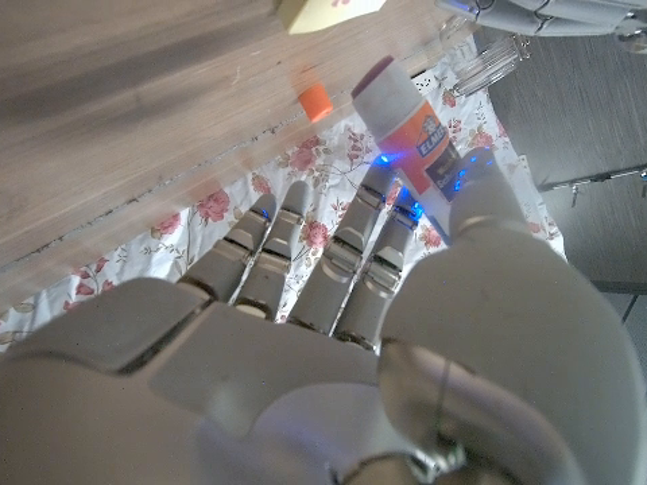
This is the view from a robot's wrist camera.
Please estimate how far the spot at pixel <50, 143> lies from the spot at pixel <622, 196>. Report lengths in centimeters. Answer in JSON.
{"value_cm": 214.2}
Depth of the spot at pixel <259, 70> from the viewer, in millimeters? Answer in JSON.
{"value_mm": 195}
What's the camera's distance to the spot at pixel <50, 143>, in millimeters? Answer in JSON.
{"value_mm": 140}
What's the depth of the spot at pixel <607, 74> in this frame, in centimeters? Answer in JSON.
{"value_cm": 132.6}
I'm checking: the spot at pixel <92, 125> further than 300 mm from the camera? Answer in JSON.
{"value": false}
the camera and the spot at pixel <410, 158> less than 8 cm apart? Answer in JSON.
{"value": false}
